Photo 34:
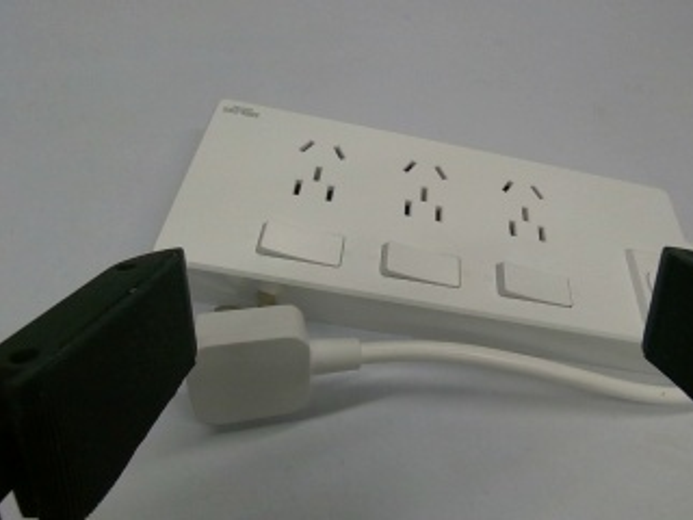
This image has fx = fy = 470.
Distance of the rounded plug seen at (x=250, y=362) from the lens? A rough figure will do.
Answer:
From the viewpoint of this photo, the rounded plug seen at (x=250, y=362) is 14cm away.
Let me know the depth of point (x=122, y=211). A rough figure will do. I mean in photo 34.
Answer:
Point (x=122, y=211) appears at a camera distance of 20cm.
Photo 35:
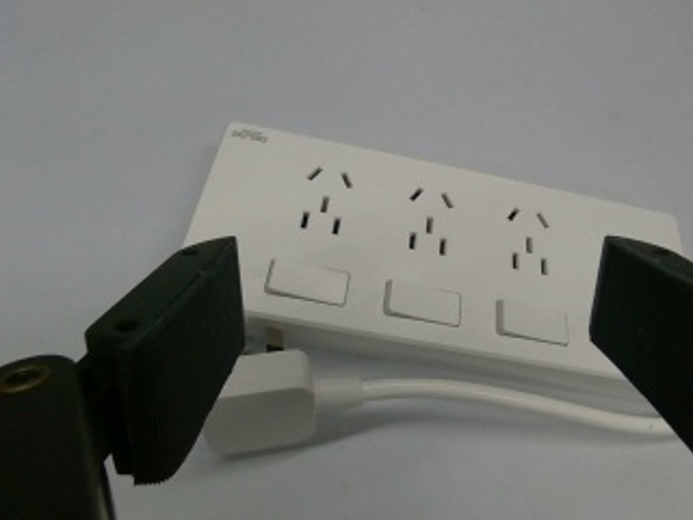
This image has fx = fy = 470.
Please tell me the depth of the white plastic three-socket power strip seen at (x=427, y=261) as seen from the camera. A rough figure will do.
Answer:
Looking through the camera, the white plastic three-socket power strip seen at (x=427, y=261) is about 19cm away.
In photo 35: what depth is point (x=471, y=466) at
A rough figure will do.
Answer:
The range from the camera to point (x=471, y=466) is 18cm.
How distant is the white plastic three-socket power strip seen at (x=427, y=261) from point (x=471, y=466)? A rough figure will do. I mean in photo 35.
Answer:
The vector from point (x=471, y=466) to the white plastic three-socket power strip seen at (x=427, y=261) has a length of 8cm.
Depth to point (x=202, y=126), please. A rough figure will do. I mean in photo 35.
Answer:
Point (x=202, y=126) lies at roughly 24cm from the camera.
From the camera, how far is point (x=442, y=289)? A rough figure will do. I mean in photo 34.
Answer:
From where the picture was taken, point (x=442, y=289) is about 17cm away.
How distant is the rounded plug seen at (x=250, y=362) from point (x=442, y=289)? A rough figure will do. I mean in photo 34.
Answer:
Measured point to point, point (x=442, y=289) and the rounded plug seen at (x=250, y=362) are 7cm apart.
